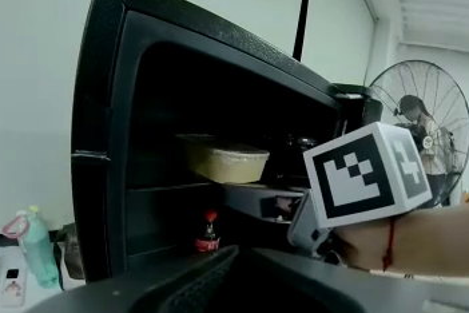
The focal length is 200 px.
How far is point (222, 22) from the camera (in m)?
0.14
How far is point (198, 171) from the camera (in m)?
0.30
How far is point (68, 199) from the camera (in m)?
0.55
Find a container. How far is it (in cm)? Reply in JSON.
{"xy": [229, 161], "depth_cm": 27.2}
